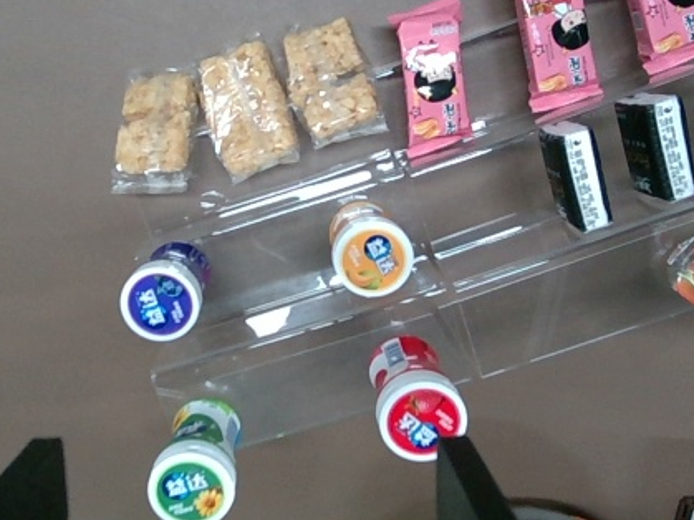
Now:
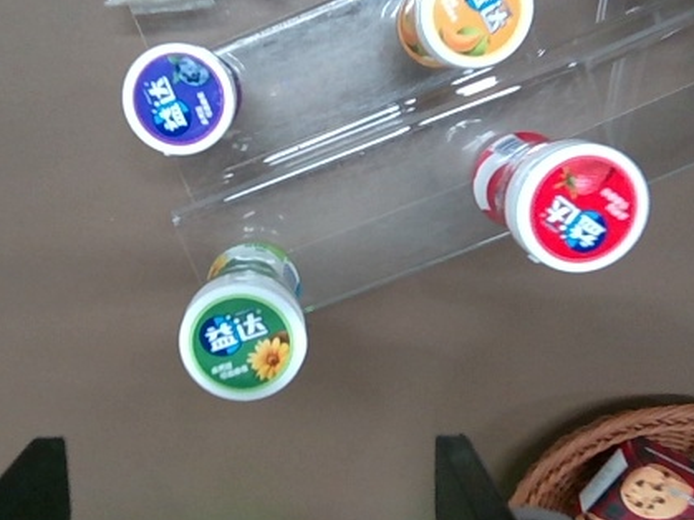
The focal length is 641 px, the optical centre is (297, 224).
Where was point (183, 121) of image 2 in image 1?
[162, 319]
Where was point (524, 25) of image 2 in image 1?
[407, 270]
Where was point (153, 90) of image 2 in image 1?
[142, 297]
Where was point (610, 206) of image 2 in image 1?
[441, 421]
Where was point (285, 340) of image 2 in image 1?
[220, 491]
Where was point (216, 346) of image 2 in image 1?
[172, 493]
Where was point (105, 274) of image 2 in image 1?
[97, 377]
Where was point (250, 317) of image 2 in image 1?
[197, 475]
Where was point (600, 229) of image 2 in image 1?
[434, 435]
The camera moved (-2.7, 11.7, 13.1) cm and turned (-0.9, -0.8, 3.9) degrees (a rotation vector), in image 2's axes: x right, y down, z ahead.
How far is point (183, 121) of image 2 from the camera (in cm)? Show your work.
Match in image 1: (162, 319)
Lens distortion: small
Without the rotation = (162, 319) rotated by (0.9, 0.8, -3.9) degrees = (178, 317)
Shift in y = 317 − 121 = 196 px
Pixels from centre = 317 − 224 = 93 px
Depth = (focal length × move down − pixels from centre × move ahead) ÷ shift = (641 × 11.7 − 93 × 13.1) ÷ 196 = (7499.7 − 1218.3) ÷ 196 = 6281.4 ÷ 196 = 32.0 cm
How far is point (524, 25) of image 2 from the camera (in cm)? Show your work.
Match in image 1: (407, 270)
Lens distortion: small
Without the rotation = (407, 270) rotated by (0.9, 0.8, -3.9) degrees = (419, 252)
Shift in y = 252 − 25 = 227 px
Pixels from centre = 252 − 224 = 28 px
Depth = (focal length × move down − pixels from centre × move ahead) ÷ shift = (641 × 11.7 − 28 × 13.1) ÷ 227 = (7499.7 − 366.8) ÷ 227 = 7132.9 ÷ 227 = 31.4 cm
